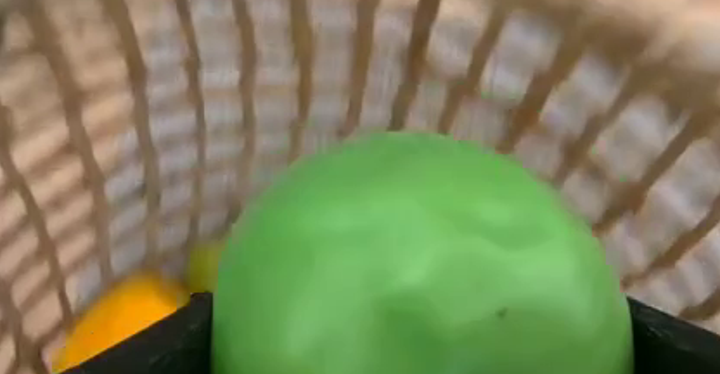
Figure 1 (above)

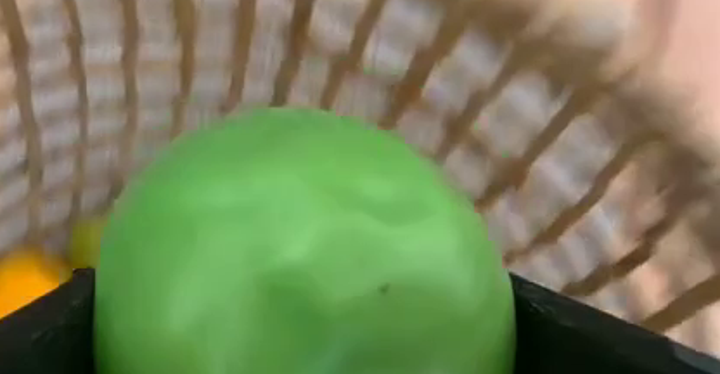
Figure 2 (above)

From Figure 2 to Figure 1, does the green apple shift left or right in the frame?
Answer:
right
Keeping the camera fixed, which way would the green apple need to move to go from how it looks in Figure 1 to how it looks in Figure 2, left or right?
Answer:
left
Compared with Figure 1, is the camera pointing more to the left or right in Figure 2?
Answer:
right
